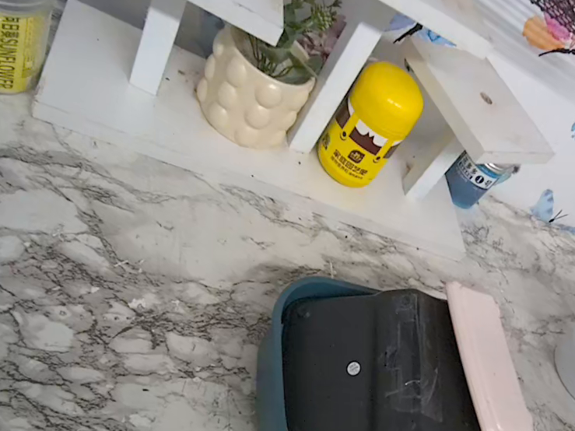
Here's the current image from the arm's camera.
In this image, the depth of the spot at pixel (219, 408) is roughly 39.3 cm.
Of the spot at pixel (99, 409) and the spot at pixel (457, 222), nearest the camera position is the spot at pixel (99, 409).
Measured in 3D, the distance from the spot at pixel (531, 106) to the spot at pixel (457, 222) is 18.7 cm.
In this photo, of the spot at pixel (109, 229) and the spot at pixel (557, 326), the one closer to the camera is the spot at pixel (109, 229).
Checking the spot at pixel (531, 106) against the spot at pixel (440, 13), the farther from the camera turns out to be the spot at pixel (531, 106).
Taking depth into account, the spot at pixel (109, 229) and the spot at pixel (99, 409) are 14.0 cm apart.
